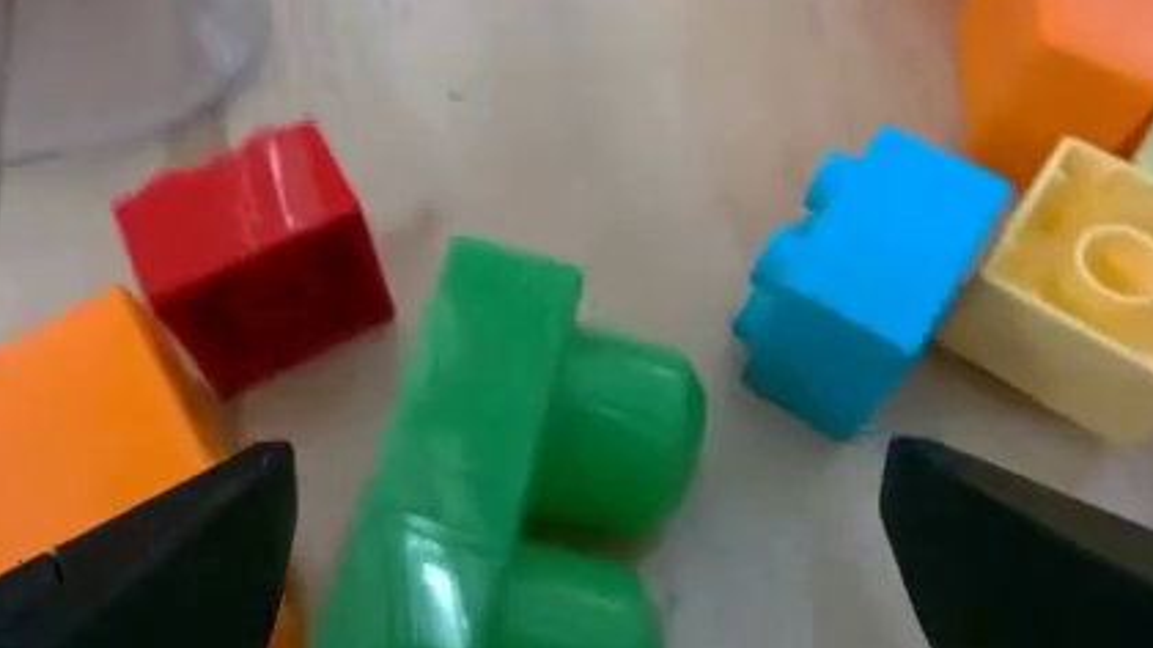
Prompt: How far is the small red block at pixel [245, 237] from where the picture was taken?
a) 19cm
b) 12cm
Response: b

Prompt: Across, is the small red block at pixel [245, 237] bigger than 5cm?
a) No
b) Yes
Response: a

